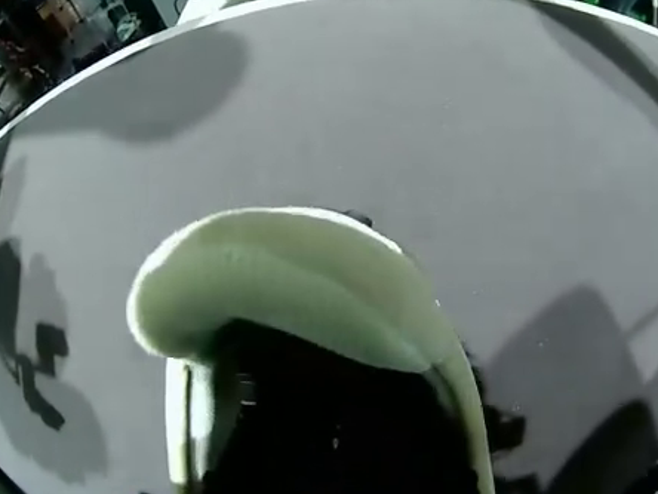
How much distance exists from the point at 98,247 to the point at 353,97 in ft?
0.663

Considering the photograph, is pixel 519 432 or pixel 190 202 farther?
pixel 190 202

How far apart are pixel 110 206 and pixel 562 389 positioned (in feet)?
0.993

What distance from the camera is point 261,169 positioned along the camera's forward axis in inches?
6.88

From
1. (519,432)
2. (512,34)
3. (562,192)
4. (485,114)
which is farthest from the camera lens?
(512,34)

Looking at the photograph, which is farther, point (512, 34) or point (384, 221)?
point (512, 34)

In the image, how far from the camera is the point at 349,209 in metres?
0.161

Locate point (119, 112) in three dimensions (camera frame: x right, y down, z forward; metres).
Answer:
(-0.190, -0.112, 0.214)

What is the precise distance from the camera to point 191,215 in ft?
0.564

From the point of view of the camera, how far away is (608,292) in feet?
0.415

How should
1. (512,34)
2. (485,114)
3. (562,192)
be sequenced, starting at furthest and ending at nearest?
1. (512,34)
2. (485,114)
3. (562,192)

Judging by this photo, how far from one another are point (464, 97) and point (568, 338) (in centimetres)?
16.1

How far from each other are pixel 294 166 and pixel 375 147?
47 millimetres

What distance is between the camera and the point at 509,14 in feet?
0.647

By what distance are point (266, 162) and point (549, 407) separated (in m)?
0.209

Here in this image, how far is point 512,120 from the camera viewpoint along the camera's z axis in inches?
6.45

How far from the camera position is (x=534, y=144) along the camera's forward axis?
0.517 ft

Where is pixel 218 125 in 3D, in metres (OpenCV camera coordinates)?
(-0.075, -0.079, 0.190)

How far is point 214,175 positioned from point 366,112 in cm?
10.1

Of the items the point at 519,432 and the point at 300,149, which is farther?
the point at 300,149

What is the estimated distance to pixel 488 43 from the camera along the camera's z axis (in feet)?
0.611

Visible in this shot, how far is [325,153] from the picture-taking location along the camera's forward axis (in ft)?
0.566

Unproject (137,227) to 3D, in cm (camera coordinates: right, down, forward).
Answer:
(-12.4, -0.9, 17.6)
